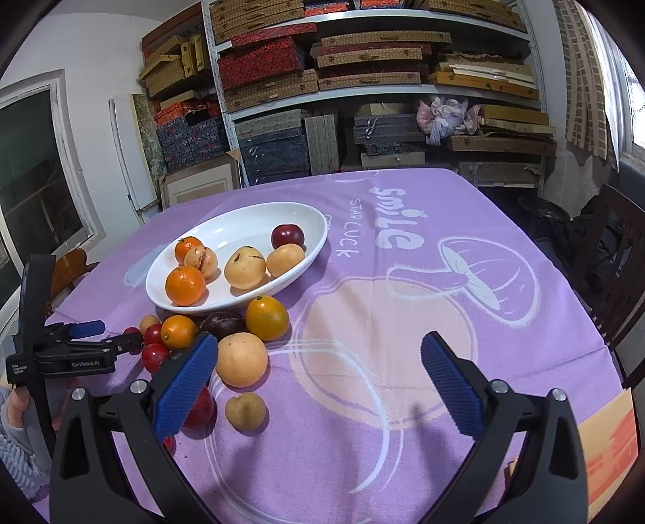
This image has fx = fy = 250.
**Tell me the distance from the viewpoint to the spot at x=325, y=168.**
I'd say 1.332 m.

**Along the viewing direction, how far away is the spot at x=364, y=154?**
About 1.208 m.

**Which one's further back, the spot at x=164, y=293 or the spot at x=204, y=307?**
The spot at x=164, y=293 lies farther out.

**How far back from the lens is the spot at x=138, y=120?**
The spot at x=138, y=120 sits about 1.121 m away.

**Estimate the camera's range to the spot at x=313, y=407.**
Looks like 0.154 m.

**Could you work out the distance between the spot at x=313, y=407 and the spot at x=227, y=81?**
roughly 1.431 m

